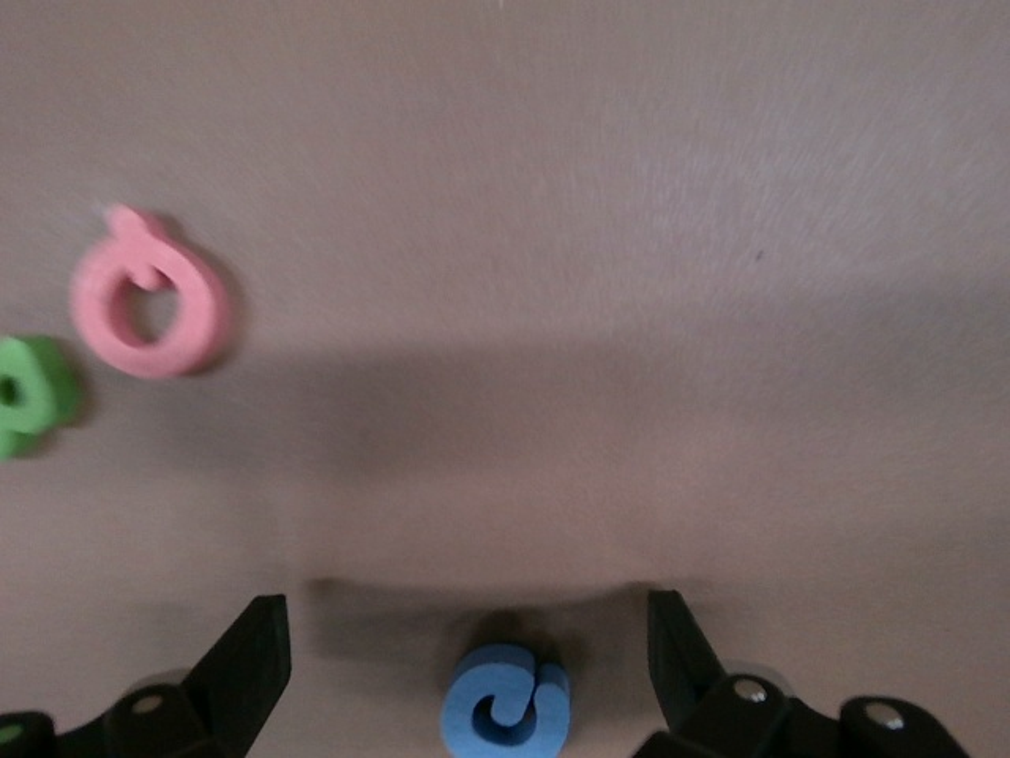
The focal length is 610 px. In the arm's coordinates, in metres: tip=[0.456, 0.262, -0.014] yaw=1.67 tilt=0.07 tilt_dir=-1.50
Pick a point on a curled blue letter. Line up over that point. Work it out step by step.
Curled blue letter: at (505, 708)
Spot straight below the gripper: (468, 603)
Error right in the picture ≈ 0.010 m
Error up in the picture ≈ -0.016 m
Picture right, in the arm's axes = (cos(yaw), sin(yaw)) = (cos(1.67), sin(1.67)) = (-0.099, 0.995)
Picture up, in the arm's axes = (-sin(yaw), cos(yaw)) = (-0.995, -0.099)
Move = error right * picture right + error up * picture up = 0.010 * (-0.099, 0.995) + (-0.016) * (-0.995, -0.099) = (0.015, 0.012) m
New position = tip + move = (0.456, 0.262) + (0.015, 0.012) = (0.471, 0.274) m
Length of the move = sqrt(0.015^2 + 0.012^2) = 0.019 m
Lined up before the move (within 0.02 m)? 0.019 < 0.02, so yes
